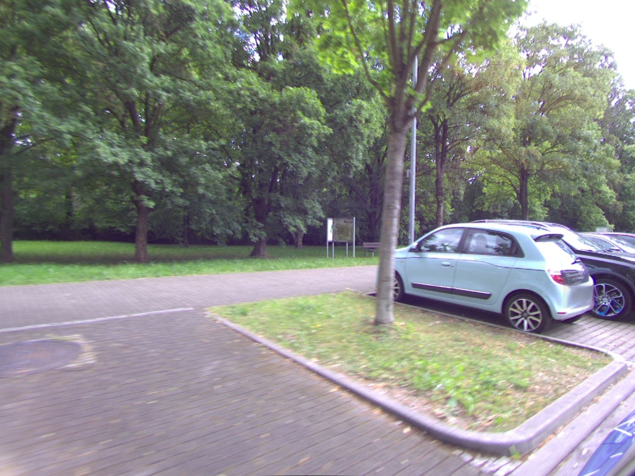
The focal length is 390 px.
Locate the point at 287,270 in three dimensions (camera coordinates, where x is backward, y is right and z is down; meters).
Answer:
(-10.62, -0.81, 0.85)

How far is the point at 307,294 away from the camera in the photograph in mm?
7294

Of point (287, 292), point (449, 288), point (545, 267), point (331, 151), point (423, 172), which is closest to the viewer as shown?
point (545, 267)

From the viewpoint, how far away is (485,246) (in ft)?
20.9

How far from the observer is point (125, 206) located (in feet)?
45.4

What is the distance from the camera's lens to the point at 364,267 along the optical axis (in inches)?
477

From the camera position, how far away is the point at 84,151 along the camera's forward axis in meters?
9.59

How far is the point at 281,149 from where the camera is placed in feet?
40.8

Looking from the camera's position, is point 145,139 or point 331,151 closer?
point 145,139

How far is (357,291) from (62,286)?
555cm

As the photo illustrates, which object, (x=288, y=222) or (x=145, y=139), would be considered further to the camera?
(x=288, y=222)

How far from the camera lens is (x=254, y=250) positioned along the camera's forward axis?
17244 millimetres

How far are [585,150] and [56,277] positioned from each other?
25904 millimetres

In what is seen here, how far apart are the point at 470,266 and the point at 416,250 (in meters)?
1.10

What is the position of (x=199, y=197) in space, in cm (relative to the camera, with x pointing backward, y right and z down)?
(-1241, -374, -123)

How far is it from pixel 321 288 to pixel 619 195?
54107mm

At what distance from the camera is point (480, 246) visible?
6.43m

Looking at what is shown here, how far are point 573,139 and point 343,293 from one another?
2066cm

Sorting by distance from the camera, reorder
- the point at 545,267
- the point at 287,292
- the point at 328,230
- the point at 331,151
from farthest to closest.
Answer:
1. the point at 328,230
2. the point at 331,151
3. the point at 287,292
4. the point at 545,267

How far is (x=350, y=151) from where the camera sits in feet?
45.1

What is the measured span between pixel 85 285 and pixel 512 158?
78.5 feet

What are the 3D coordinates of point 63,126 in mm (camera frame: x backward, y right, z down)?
(-9052, -5928, -2509)

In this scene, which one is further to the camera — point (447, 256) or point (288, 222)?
point (288, 222)
